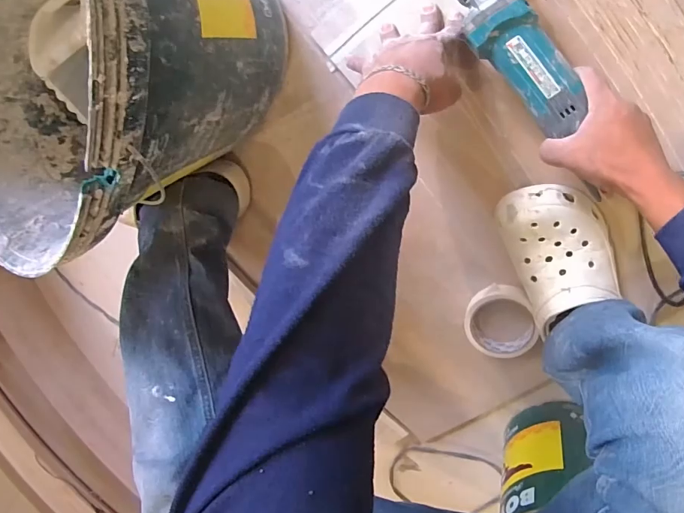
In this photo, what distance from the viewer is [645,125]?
0.335 metres

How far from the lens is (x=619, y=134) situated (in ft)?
1.073

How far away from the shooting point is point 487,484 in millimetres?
716

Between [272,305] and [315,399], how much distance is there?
0.163ft

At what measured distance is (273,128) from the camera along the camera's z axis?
1.905 feet

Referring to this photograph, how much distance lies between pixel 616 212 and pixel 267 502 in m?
0.485

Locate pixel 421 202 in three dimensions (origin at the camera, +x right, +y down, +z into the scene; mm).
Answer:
(94, -64, 548)

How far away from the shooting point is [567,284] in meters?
0.451

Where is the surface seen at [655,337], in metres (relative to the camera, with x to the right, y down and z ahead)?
(0.180, 0.046, 0.222)

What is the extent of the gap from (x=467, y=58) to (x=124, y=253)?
17.70 inches

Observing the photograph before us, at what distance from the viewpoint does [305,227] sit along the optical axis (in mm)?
253

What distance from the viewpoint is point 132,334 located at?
478 mm

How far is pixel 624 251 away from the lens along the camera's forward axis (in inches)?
18.84

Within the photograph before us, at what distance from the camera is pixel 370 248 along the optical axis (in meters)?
0.250

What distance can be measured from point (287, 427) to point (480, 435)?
58.2 centimetres

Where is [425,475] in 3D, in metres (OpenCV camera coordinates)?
(0.133, 0.393, 0.762)
